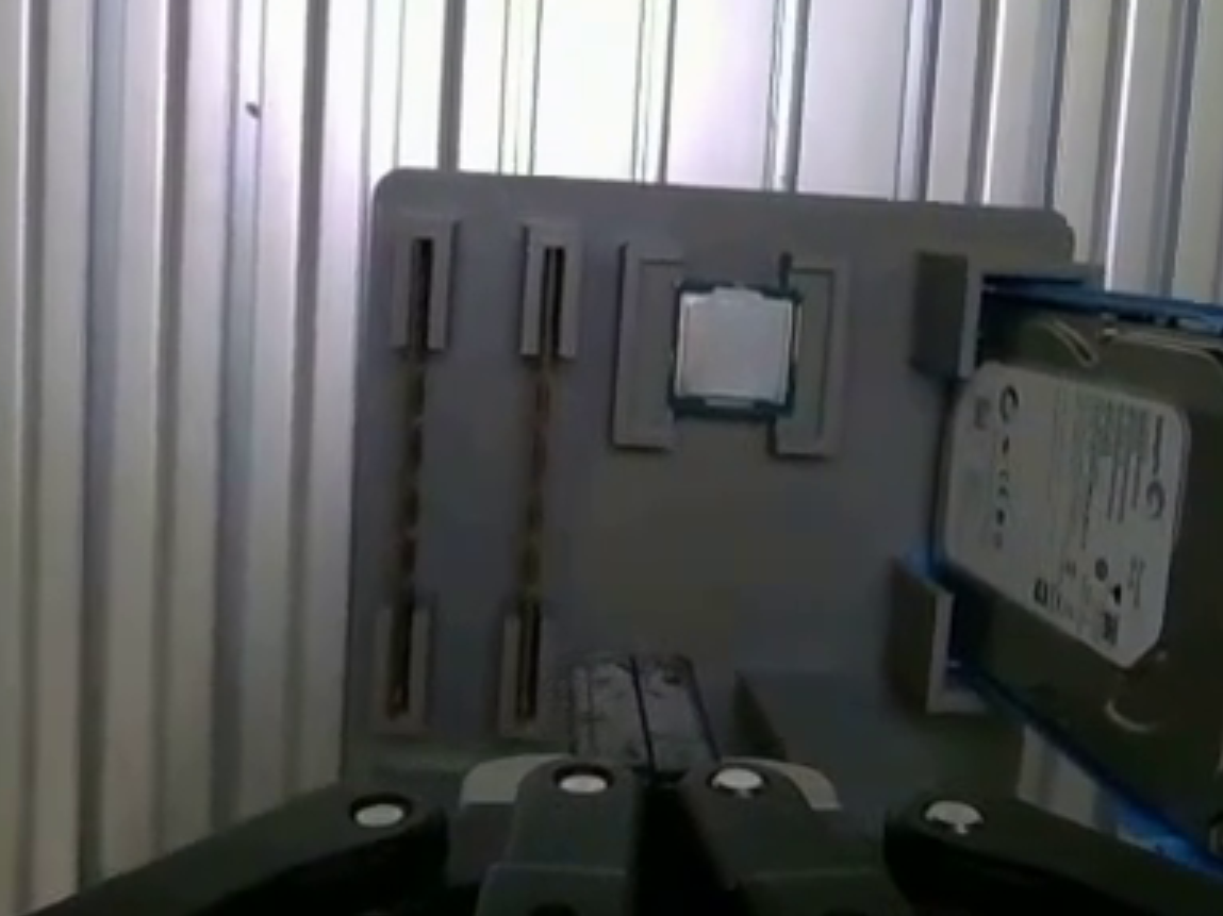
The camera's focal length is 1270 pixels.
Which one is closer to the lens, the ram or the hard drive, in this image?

The hard drive

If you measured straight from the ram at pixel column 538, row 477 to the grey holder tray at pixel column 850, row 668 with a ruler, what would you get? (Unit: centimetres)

11.2 cm

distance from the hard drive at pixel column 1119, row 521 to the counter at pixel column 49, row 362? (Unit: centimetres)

28.9 cm

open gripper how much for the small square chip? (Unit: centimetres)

3.3 cm

